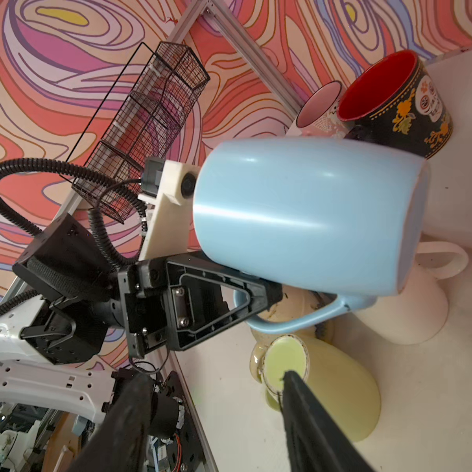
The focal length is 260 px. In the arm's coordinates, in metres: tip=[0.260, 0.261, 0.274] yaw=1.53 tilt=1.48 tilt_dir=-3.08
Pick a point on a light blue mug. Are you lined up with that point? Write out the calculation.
Light blue mug: at (308, 210)
Going straight down, the gripper lands: below the picture
Offset right in the picture: about 0.057 m
Offset up in the picture: about 0.057 m
Picture right, in the arm's axes = (cos(yaw), sin(yaw)) = (cos(1.53), sin(1.53)) = (0.041, 0.999)
Picture up, in the arm's axes = (-sin(yaw), cos(yaw)) = (-0.999, 0.041)
Move = offset right * picture right + offset up * picture up = 0.057 * (0.041, 0.999) + 0.057 * (-0.999, 0.041) = (-0.055, 0.059) m
New position = tip + move = (0.260, 0.261) + (-0.055, 0.059) = (0.205, 0.320) m
Length of the move = sqrt((-0.055)^2 + 0.059^2) = 0.081 m
Lined up (within 0.02 m)? 0.081 >= 0.02, so no
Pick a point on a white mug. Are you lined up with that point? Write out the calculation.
White mug: at (405, 317)
Going straight down, the gripper lands: below the picture
Offset right in the picture: about 0.046 m
Offset up in the picture: about 0.113 m
Picture right, in the arm's axes = (cos(yaw), sin(yaw)) = (cos(1.53), sin(1.53)) = (0.041, 0.999)
Picture up, in the arm's axes = (-sin(yaw), cos(yaw)) = (-0.999, 0.041)
Move = offset right * picture right + offset up * picture up = 0.046 * (0.041, 0.999) + 0.113 * (-0.999, 0.041) = (-0.111, 0.051) m
New position = tip + move = (0.260, 0.261) + (-0.111, 0.051) = (0.149, 0.312) m
Length of the move = sqrt((-0.111)^2 + 0.051^2) = 0.122 m
Lined up (within 0.02 m)? 0.122 >= 0.02, so no
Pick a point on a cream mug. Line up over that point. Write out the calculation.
Cream mug: at (342, 386)
Going straight down, the gripper lands: below the picture
Offset right in the picture: about -0.030 m
Offset up in the picture: about 0.079 m
Picture right, in the arm's axes = (cos(yaw), sin(yaw)) = (cos(1.53), sin(1.53)) = (0.041, 0.999)
Picture up, in the arm's axes = (-sin(yaw), cos(yaw)) = (-0.999, 0.041)
Move = offset right * picture right + offset up * picture up = -0.030 * (0.041, 0.999) + 0.079 * (-0.999, 0.041) = (-0.080, -0.027) m
New position = tip + move = (0.260, 0.261) + (-0.080, -0.027) = (0.180, 0.234) m
Length of the move = sqrt((-0.080)^2 + (-0.027)^2) = 0.084 m
Lined up before moving (within 0.02 m)? 0.084 >= 0.02, so no
